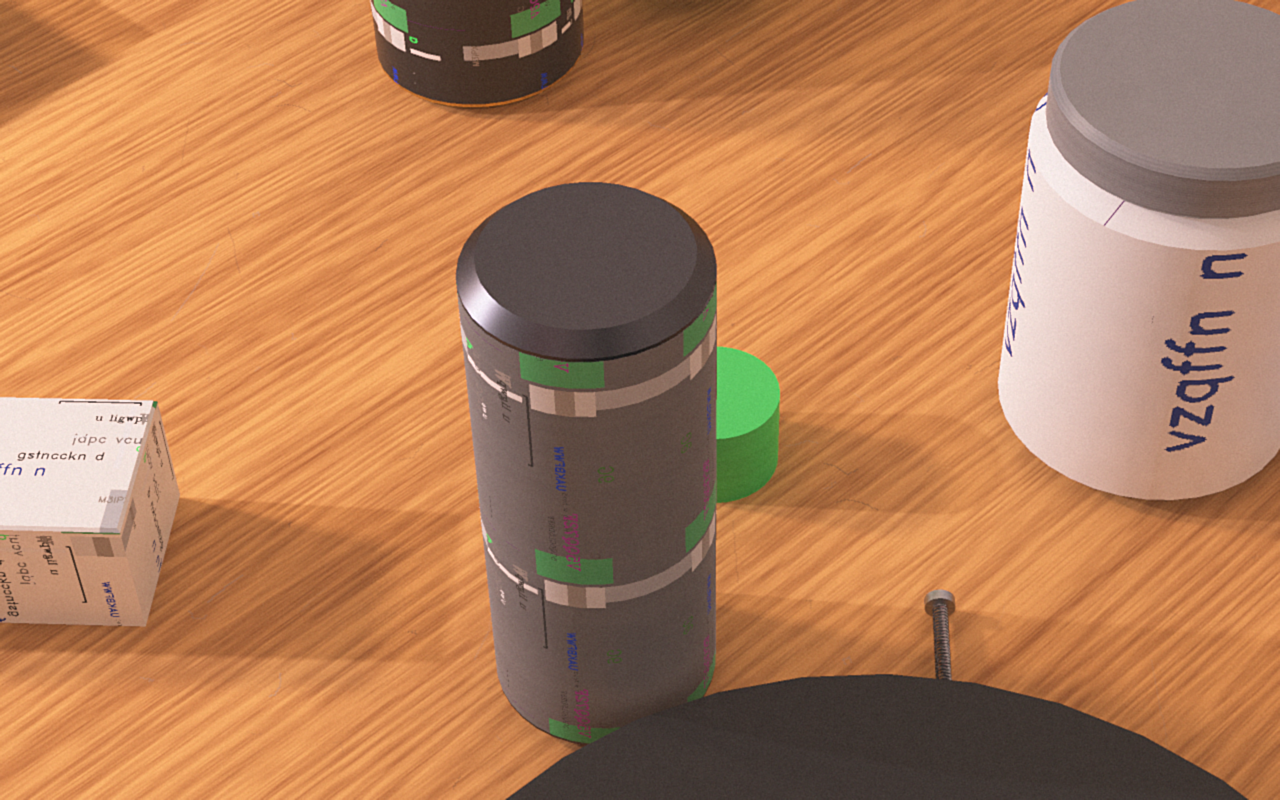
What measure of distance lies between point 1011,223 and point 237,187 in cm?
23.1

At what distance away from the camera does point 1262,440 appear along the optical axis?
57.9 cm

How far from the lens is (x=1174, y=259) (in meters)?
0.53

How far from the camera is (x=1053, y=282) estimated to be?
0.55m

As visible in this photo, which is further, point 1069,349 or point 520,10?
point 520,10

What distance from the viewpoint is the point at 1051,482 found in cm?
59.6

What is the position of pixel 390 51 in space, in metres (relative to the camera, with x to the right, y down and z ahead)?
(-0.077, -0.108, 0.707)

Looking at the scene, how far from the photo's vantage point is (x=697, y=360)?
1.516 feet

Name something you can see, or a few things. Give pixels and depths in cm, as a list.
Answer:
- can (594, 451): 46.3 cm

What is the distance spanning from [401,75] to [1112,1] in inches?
9.16

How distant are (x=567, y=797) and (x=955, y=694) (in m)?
0.09

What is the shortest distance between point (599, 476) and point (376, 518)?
5.42 inches

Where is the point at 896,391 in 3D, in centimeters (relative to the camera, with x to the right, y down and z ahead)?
(7.0, -0.2, 62.0)

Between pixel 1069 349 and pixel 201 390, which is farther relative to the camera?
pixel 201 390

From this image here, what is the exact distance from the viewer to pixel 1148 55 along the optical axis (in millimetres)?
542

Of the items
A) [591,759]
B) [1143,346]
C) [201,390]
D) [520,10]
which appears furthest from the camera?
[520,10]

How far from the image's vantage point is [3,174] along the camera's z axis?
69.4 cm

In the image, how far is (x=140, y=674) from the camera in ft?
1.83
